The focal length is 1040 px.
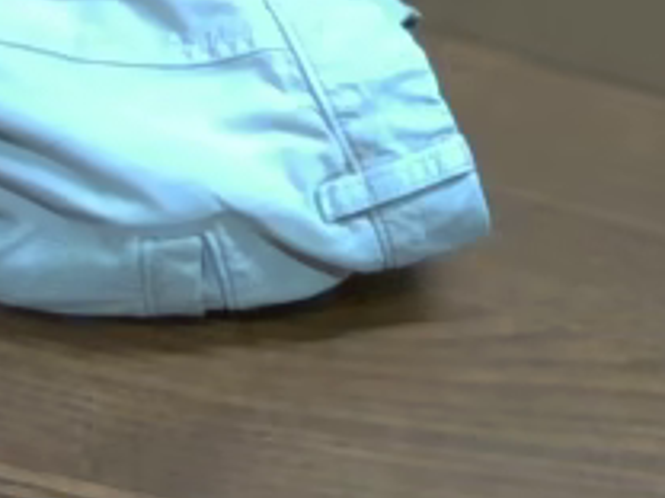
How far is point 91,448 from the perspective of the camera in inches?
12.68

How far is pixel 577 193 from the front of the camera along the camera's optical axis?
0.489m

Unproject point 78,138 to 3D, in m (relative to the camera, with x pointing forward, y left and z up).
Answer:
(0.320, 0.070, 0.032)

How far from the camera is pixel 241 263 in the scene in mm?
339

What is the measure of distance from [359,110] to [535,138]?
0.203 metres

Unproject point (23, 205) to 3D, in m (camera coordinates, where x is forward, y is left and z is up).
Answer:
(0.327, 0.085, 0.013)

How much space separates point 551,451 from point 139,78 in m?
0.178

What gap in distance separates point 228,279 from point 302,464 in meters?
0.062

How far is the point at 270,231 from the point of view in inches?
13.11

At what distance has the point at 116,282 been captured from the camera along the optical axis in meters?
0.338

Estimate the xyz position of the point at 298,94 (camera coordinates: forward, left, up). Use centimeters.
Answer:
(34.3, 0.9, 5.0)

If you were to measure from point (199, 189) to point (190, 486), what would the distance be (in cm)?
8.6

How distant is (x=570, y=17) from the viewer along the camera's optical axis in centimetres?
59.2

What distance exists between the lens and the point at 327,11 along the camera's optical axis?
0.364m

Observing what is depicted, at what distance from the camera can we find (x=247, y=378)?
35.4 cm

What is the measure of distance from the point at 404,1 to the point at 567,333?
0.917 feet

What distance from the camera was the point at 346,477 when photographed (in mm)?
325
